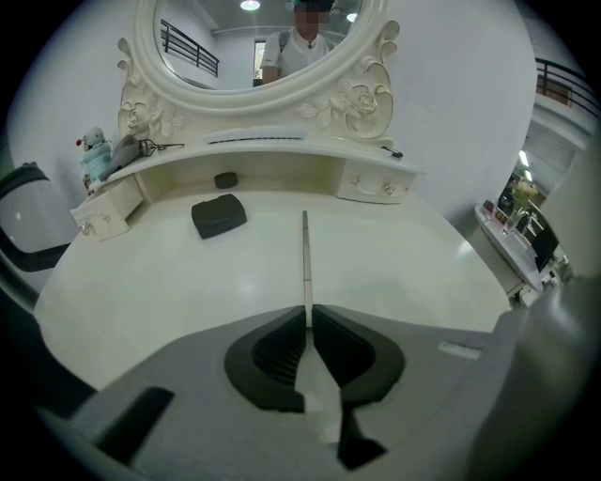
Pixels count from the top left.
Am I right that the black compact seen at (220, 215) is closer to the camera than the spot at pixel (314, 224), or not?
yes
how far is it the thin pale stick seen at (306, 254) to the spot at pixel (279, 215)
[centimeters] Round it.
8
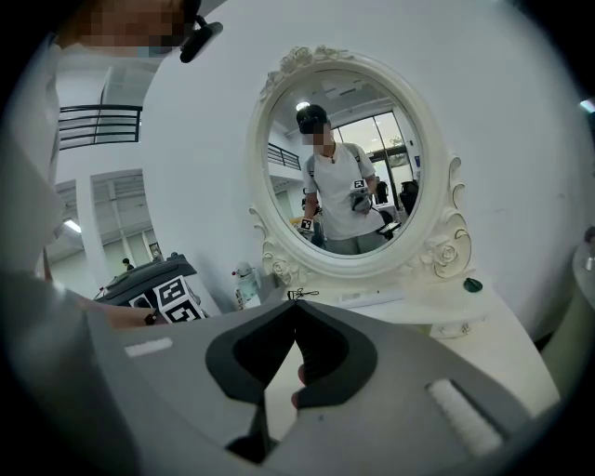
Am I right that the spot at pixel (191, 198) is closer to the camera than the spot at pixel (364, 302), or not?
no
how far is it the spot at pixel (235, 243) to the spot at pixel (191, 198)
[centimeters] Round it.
40
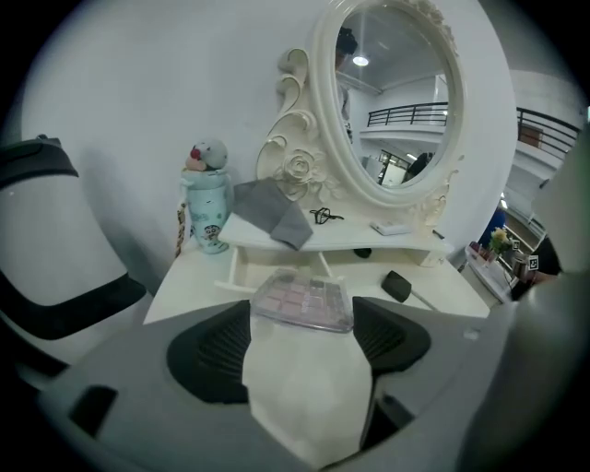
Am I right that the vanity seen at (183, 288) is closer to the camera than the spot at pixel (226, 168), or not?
yes
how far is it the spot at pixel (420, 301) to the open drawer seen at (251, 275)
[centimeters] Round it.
40
